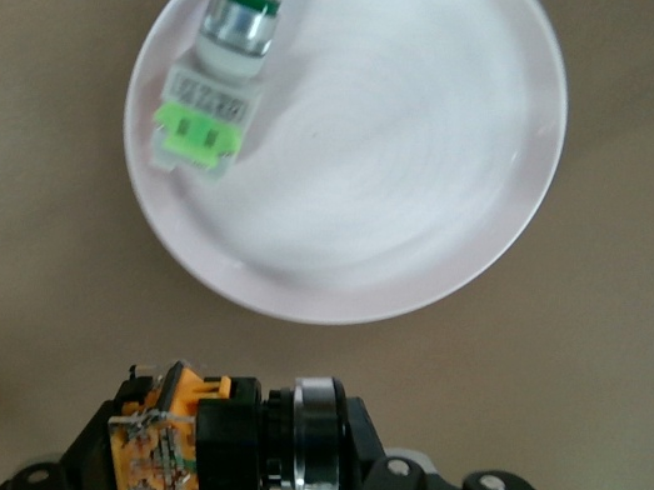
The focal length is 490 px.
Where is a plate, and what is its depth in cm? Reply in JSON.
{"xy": [399, 158], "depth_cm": 22.5}
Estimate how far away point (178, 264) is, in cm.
27.1
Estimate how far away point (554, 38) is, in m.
0.193
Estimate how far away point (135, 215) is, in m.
0.255
